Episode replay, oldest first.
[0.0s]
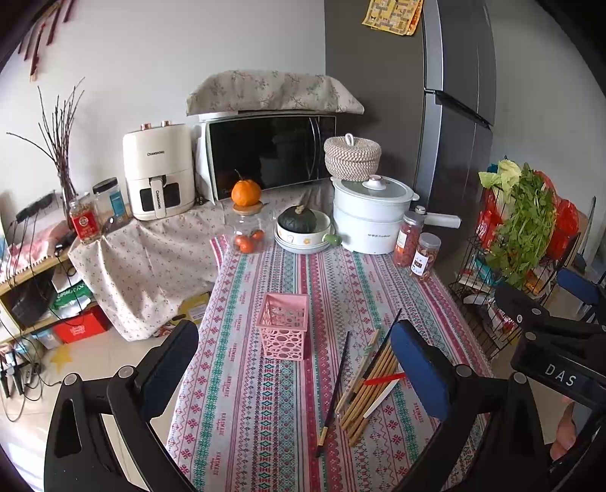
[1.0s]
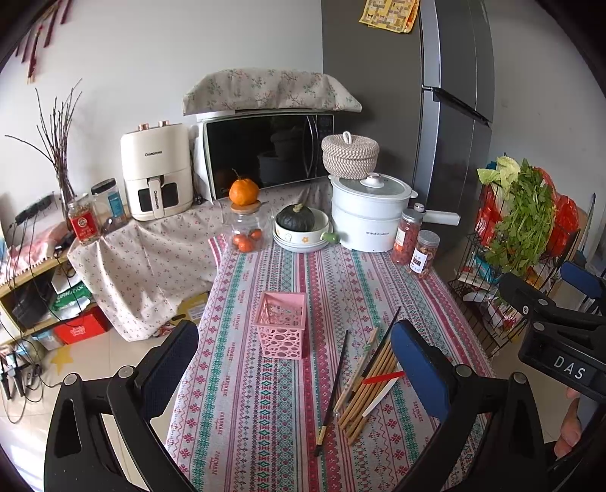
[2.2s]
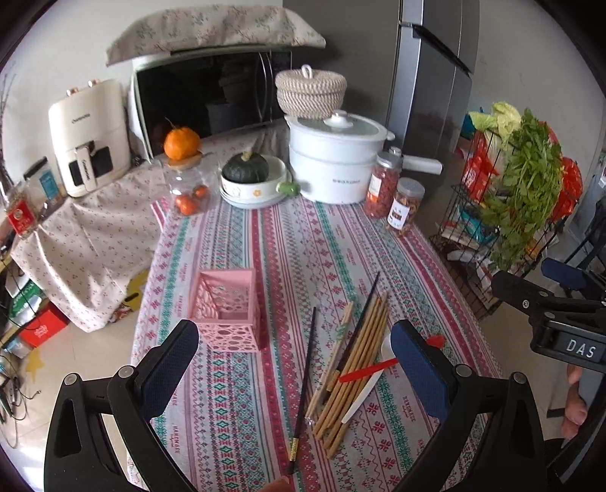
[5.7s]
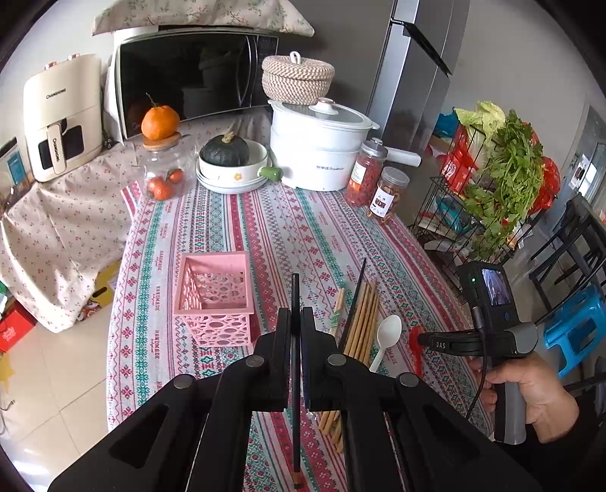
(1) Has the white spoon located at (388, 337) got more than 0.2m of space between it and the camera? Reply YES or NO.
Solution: YES
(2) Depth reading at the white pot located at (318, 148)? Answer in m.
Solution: approximately 0.440m
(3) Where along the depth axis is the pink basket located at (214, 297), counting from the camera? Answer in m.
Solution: approximately 0.307m
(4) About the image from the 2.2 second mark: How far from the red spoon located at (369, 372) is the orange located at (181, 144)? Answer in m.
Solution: approximately 0.540m
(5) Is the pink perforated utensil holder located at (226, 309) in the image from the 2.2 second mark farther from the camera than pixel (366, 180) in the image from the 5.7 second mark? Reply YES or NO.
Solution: NO
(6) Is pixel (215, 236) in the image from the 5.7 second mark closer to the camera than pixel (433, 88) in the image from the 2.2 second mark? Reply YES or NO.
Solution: YES
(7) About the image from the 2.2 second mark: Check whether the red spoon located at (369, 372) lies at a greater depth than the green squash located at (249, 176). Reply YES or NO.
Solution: NO
